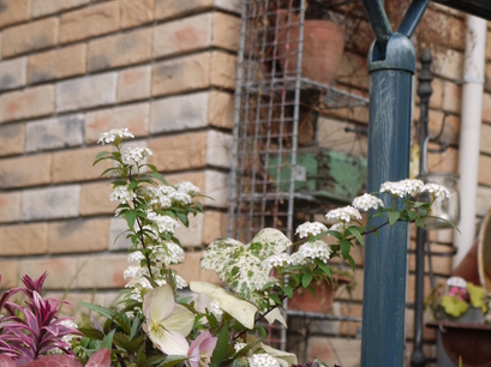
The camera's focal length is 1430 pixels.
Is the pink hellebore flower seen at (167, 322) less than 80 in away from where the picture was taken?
Yes.
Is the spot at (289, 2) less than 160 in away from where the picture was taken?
Yes.
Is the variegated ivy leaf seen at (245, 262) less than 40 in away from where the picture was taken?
No.
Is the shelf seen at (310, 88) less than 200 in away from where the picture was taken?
Yes.
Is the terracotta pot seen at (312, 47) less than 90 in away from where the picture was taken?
No.
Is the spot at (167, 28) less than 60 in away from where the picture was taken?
No.
